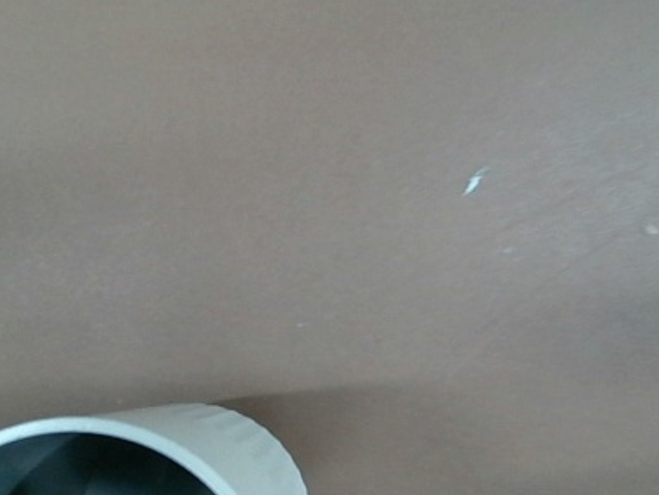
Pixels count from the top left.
Say the depth of the point at <426, 167>. (in mm) A rough figure will do. ~232 millimetres
Where along the depth axis is the point at <552, 307>, counting from the camera? (in mm) A rough figure will do. ~225 millimetres
The point at <485, 412> and the point at <329, 468>: distance? (in mm) A rough figure will do. ~57 millimetres
The point at <130, 305> is less than 300 millimetres from camera, true? Yes
Need depth of the point at <485, 412> from the camera. (in mm) A rough figure will do. ~224 millimetres
